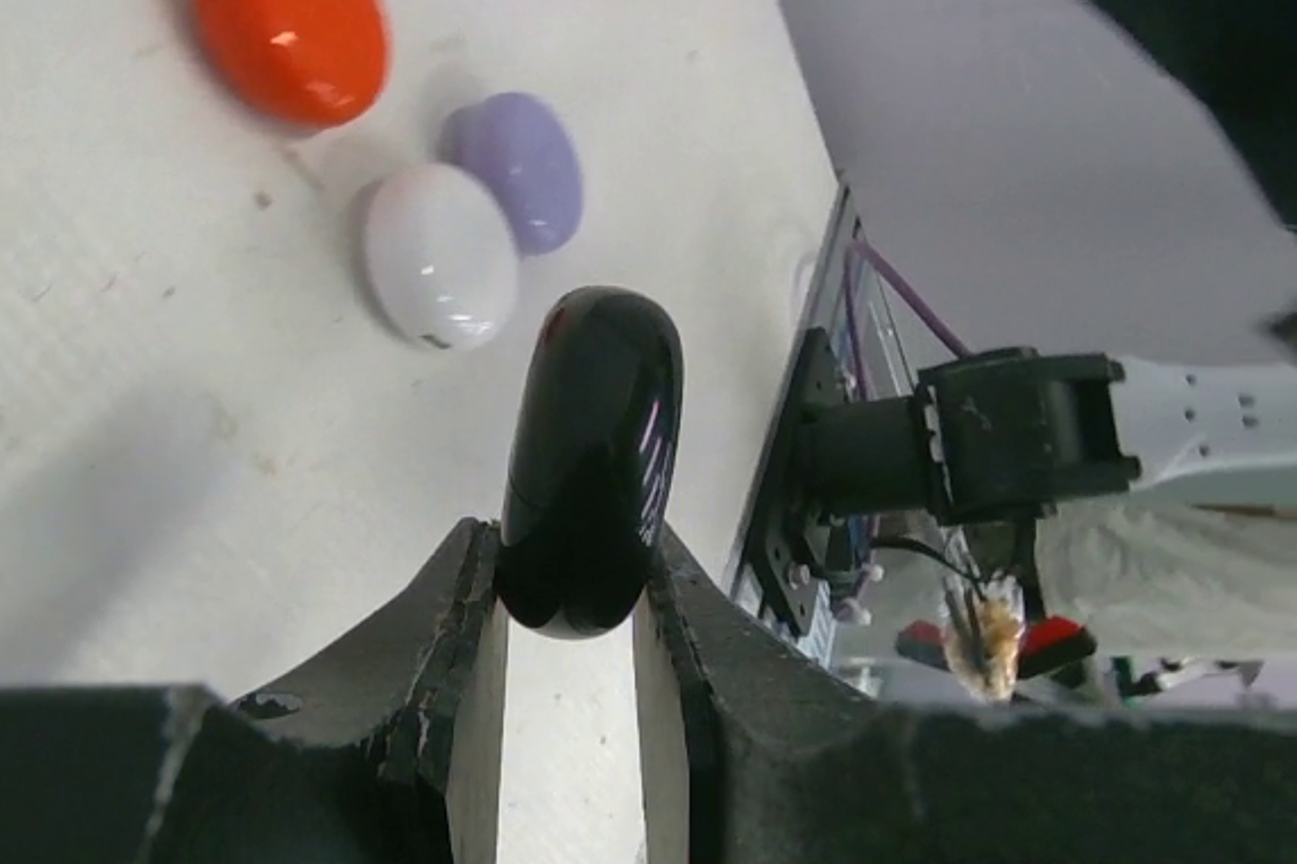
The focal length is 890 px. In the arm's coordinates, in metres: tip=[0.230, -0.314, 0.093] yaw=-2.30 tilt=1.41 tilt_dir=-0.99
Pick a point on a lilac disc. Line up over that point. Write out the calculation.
Lilac disc: pixel (509, 137)
Going straight down, the gripper lands at: (277, 585)
Gap right in the picture ≈ 0.040 m
Gap up in the picture ≈ 0.137 m
Picture right, in the arm's axes = (cos(yaw), sin(yaw)) = (cos(-2.30), sin(-2.30)) = (-0.666, -0.746)
Picture up, in the arm's axes = (-sin(yaw), cos(yaw)) = (0.746, -0.666)
Move = gap right × picture right + gap up × picture up = 0.040 × (-0.666, -0.746) + 0.137 × (0.746, -0.666) = (0.076, -0.121) m
New position = tip + move = (0.230, -0.314) + (0.076, -0.121) = (0.306, -0.435) m
Distance to move = √(0.076² + (-0.121)²) = 0.143 m
Lined up to begin with (within 0.02 m)? 0.143 ≥ 0.02, so no
